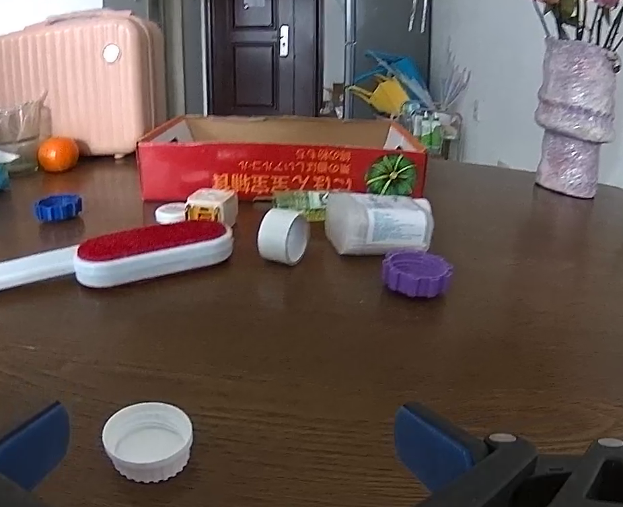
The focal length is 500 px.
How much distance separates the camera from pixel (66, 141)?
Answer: It's 69 centimetres away.
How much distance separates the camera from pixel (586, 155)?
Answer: It's 69 centimetres away.
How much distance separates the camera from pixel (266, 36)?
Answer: It's 464 centimetres away.
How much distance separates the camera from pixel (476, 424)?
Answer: It's 25 centimetres away.
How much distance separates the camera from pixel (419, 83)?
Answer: It's 264 centimetres away.
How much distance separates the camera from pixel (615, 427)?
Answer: It's 25 centimetres away.
